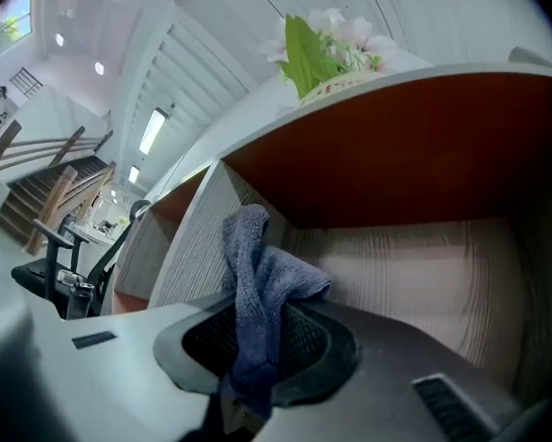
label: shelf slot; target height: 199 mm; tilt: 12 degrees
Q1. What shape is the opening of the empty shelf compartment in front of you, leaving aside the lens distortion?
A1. Roughly rectangular

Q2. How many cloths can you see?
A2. Just one

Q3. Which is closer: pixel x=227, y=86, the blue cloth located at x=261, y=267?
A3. blue cloth located at x=261, y=267

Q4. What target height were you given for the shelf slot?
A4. The target height for the shelf slot is 199 mm.

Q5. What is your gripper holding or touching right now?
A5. My gripper is holding a blue-grey cloth.

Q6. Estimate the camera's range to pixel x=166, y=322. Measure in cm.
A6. 4.8

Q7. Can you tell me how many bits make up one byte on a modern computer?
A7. Eight bits

